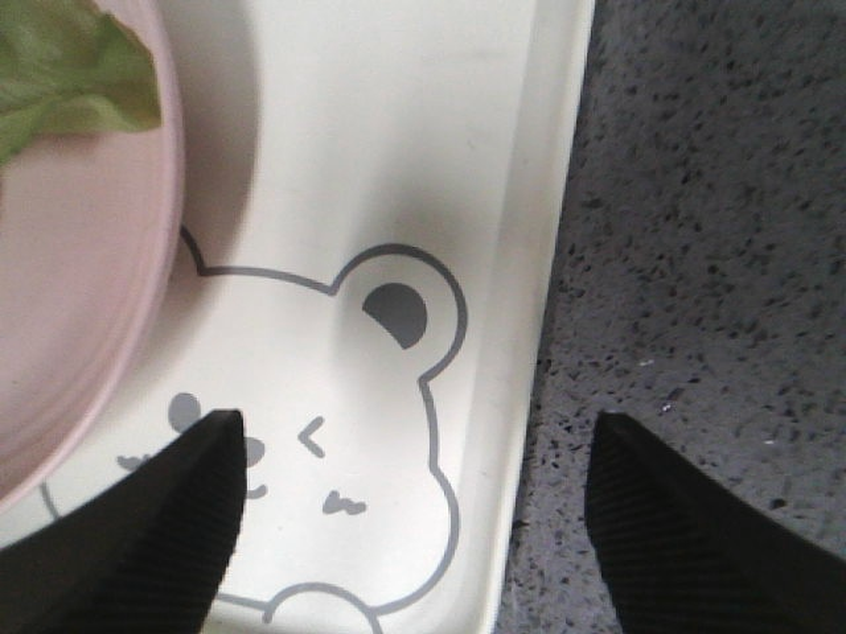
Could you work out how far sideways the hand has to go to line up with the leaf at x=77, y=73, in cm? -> 8.2 centimeters to the left
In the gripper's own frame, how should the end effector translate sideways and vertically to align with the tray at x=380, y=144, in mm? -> 11 millimeters to the left, 47 millimeters up
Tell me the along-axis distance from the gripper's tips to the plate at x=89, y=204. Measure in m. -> around 0.067 meters
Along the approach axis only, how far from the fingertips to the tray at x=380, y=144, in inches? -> around 2.6 inches
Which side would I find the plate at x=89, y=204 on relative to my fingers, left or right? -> left
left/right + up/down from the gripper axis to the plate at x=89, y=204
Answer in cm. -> 8.6 centimeters to the left, 3.2 centimeters up
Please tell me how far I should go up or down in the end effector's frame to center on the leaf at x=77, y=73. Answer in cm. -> 6.4 centimeters up
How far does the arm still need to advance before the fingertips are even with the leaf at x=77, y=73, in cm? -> around 6.5 centimeters
